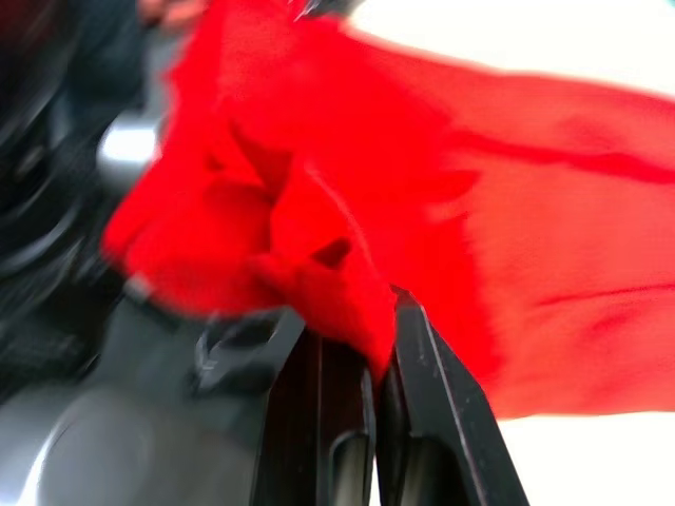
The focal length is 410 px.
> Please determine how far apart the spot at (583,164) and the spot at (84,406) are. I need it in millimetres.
314mm
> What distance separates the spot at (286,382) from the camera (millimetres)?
62mm
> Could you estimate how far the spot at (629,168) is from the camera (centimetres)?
23.1cm
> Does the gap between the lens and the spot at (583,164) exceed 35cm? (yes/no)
no
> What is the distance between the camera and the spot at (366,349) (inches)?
2.5in
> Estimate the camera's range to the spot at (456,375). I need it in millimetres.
64mm
